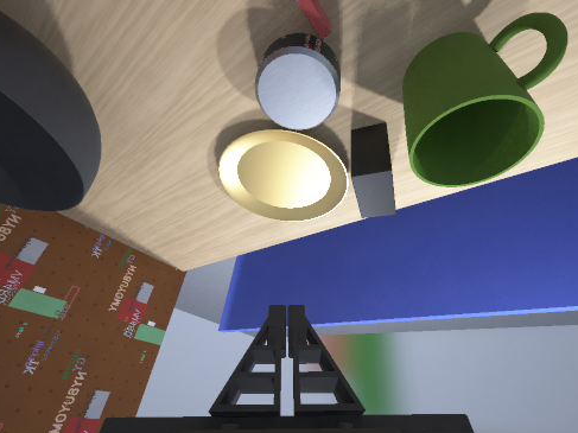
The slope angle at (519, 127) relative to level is 88°.
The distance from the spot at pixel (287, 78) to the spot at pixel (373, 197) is 15.5 centimeters.
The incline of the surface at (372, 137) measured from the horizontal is 90°.
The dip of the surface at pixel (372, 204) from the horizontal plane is 0°.
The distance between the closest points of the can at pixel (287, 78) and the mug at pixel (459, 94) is 6.1 centimeters.
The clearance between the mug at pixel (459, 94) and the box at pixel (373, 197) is 2.5 centimeters.
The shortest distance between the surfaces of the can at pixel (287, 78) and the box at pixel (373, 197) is 4.5 centimeters.
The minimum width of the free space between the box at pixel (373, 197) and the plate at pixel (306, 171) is 1.5 centimeters.
